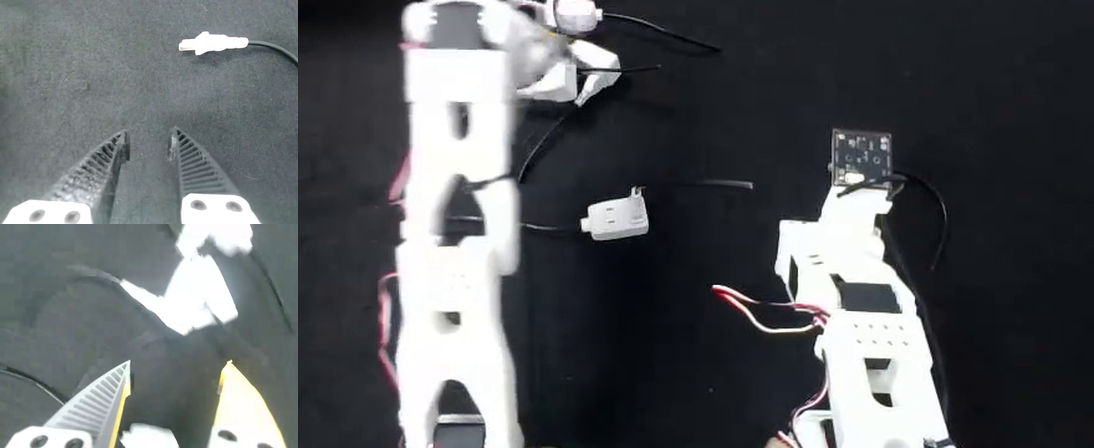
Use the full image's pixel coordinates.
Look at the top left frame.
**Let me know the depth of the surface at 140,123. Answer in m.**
0.168 m

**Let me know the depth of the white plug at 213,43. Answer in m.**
0.161 m

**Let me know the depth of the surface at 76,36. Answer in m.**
0.187 m

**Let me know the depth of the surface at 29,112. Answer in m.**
0.177 m

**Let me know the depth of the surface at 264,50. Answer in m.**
0.172 m

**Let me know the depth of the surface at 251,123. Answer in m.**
0.162 m

